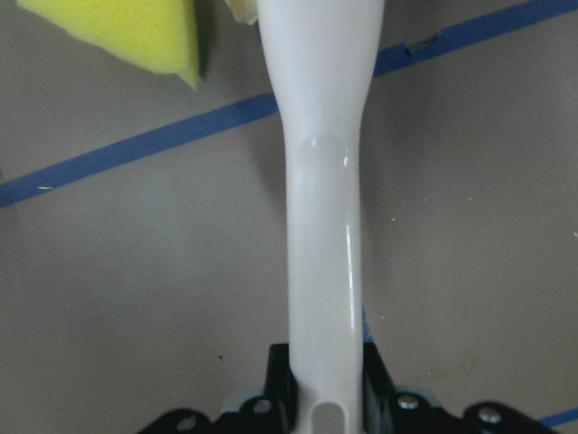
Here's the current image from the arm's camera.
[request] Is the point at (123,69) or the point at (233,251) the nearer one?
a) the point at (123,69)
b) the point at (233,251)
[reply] a
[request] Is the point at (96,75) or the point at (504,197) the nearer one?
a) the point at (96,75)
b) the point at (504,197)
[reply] a
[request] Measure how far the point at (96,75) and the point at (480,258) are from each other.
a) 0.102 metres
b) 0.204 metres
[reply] b
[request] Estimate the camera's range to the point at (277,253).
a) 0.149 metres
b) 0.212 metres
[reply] b
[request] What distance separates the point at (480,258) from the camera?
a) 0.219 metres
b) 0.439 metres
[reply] a
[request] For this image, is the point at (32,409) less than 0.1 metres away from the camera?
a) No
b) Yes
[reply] a
